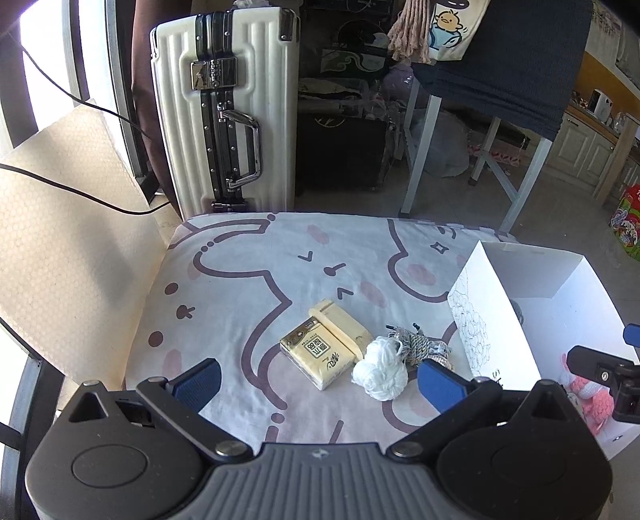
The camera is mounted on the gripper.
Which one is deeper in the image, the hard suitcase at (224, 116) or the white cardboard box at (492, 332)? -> The hard suitcase.
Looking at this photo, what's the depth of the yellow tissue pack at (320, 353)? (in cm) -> Approximately 33.4 centimetres.
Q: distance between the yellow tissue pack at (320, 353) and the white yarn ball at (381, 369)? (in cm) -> Approximately 7.3 centimetres.
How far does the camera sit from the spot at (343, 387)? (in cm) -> Approximately 33.5 centimetres.
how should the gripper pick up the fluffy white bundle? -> gently, without snagging the strands
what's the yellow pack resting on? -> a cloth with cartoon outlines
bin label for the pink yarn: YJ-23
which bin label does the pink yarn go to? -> YJ-23
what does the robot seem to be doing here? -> sorting small items into a box
